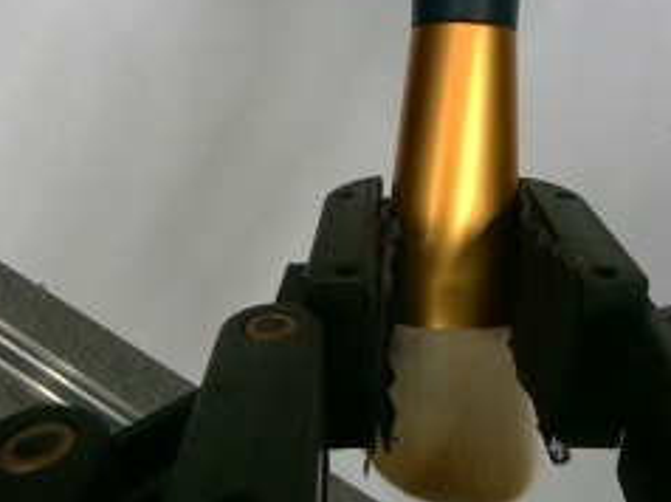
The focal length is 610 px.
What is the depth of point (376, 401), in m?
0.081
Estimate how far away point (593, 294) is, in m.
0.074
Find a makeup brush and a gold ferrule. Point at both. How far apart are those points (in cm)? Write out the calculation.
Makeup brush: pixel (460, 458), depth ≈ 9.3 cm
Gold ferrule: pixel (455, 150), depth ≈ 9.8 cm
Offset across the image ≈ 4.7 cm
Depth offset = 9.8 - 9.3 = 0.5 cm
Straight-line distance = sqrt(offset across the image^2 + depth offset^2) = sqrt(4.7^2 + 0.5^2) = 4.7 cm
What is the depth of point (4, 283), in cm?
101.9
